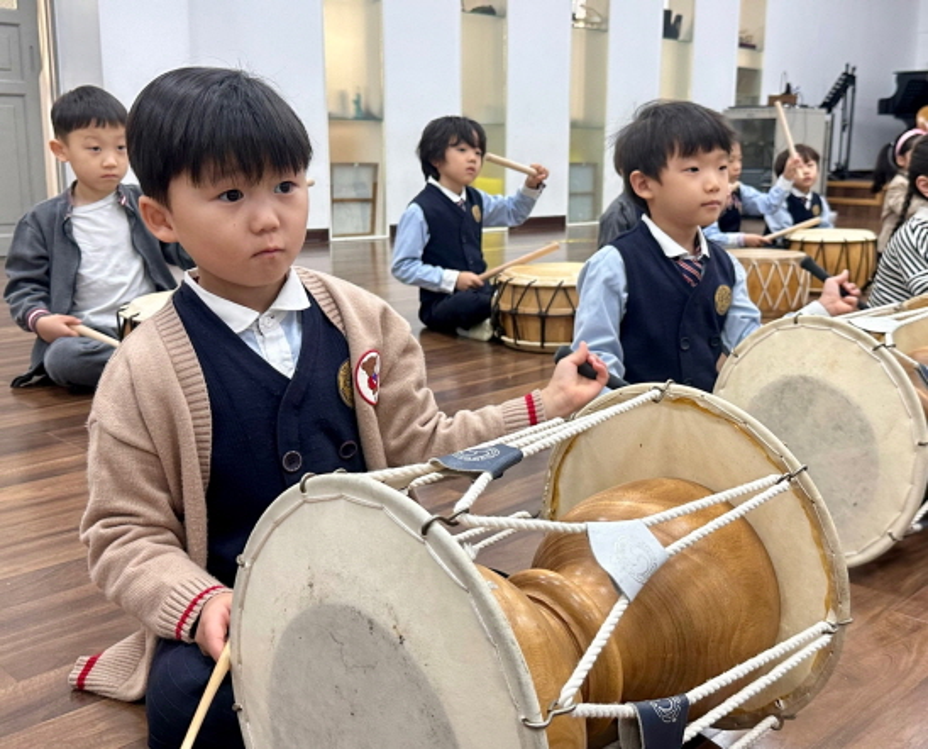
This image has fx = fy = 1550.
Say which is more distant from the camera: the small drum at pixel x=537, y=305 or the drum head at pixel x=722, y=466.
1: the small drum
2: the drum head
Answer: 1
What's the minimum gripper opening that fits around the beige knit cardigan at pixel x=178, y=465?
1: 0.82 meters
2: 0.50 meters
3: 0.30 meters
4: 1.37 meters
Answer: 3
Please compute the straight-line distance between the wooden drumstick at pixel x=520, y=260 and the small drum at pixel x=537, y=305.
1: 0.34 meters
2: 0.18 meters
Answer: 1
